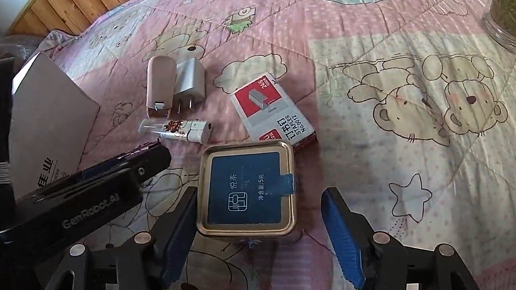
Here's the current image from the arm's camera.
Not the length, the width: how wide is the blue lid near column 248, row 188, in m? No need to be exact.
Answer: 0.05 m.
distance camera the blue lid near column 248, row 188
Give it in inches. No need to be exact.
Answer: 4 in.
